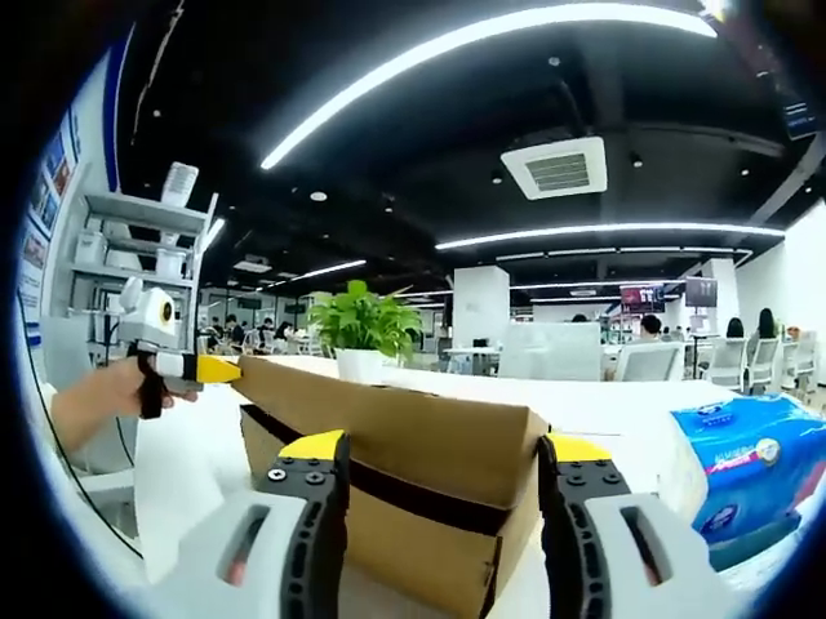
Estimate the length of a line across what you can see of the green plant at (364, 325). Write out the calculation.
Real size ~ 16.8 cm
Endpoints: (361, 348), (369, 292)
Size in the image = sqrt((369 - 361)**2 + (348 - 292)**2) = 57 px
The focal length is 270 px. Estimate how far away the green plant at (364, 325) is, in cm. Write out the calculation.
Distance = focal length * real size / size in the image = 270 * 16.8 / 57 = 79.6 cm
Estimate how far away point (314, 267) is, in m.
5.14
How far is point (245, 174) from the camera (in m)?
2.32
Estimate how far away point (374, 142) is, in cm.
219.5
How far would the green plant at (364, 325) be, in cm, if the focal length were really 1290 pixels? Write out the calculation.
Distance = focal length * real size / size in the image = 1290 * 16.8 / 57 = 380.2 cm
